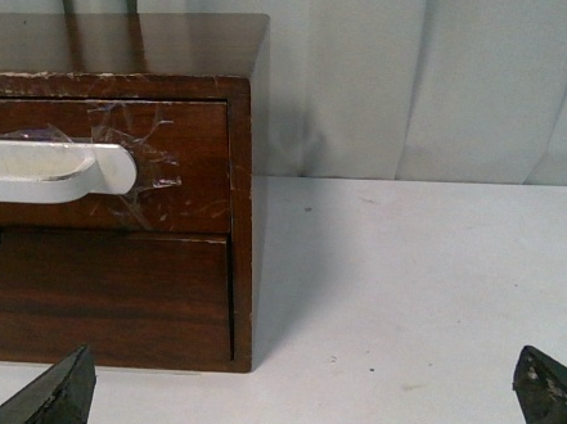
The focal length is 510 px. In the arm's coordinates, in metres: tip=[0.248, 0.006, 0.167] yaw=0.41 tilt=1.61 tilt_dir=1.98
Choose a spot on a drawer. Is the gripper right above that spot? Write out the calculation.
Drawer: at (189, 174)
Where the gripper would land: below the picture
Gap right in the picture ≈ -0.045 m
Gap up in the picture ≈ 0.196 m
Picture right, in the arm's axes = (cos(yaw), sin(yaw)) = (cos(0.41), sin(0.41)) = (0.917, 0.399)
Picture up, in the arm's axes = (-sin(yaw), cos(yaw)) = (-0.399, 0.917)
Move = gap right × picture right + gap up × picture up = -0.045 × (0.917, 0.399) + 0.196 × (-0.399, 0.917) = (-0.119, 0.162) m
Target = tip + move = (0.248, 0.006) + (-0.119, 0.162) = (0.129, 0.168) m
Length of the move = √((-0.119)² + 0.162²) = 0.201 m
Lined up (within 0.02 m)? 0.201 ≥ 0.02, so no
